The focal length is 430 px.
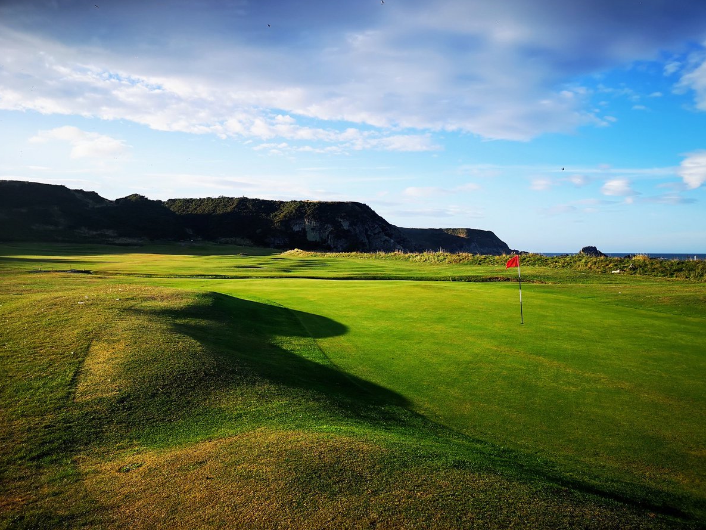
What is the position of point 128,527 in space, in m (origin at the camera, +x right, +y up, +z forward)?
(-2.30, -2.70, 4.37)

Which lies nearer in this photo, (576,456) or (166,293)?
(576,456)

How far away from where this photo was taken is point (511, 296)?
23708 millimetres

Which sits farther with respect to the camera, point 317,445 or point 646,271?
point 646,271

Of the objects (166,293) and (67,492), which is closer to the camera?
(67,492)

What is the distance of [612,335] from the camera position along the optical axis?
15.2 meters

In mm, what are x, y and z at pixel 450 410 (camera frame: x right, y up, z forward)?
(2043, -3062, 8970)

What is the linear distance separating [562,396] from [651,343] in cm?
675

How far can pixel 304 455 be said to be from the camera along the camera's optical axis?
19.1 ft

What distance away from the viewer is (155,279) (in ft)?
102

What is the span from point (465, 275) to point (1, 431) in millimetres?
35607

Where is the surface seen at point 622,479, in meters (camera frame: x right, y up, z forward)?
(4.02, -3.20, 6.36)

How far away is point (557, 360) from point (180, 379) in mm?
10069

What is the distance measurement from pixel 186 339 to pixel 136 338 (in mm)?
1224

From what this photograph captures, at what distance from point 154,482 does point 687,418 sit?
381 inches

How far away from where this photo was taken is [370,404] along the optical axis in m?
9.22

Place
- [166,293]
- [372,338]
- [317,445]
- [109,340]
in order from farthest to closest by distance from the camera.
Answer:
1. [166,293]
2. [372,338]
3. [109,340]
4. [317,445]

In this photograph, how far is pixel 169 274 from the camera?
120ft

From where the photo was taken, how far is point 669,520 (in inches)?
203

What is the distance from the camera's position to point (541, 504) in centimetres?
503

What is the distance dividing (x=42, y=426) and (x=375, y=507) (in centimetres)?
537

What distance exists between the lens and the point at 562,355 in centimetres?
1284

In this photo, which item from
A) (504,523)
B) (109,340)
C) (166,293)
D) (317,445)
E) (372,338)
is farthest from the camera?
(166,293)
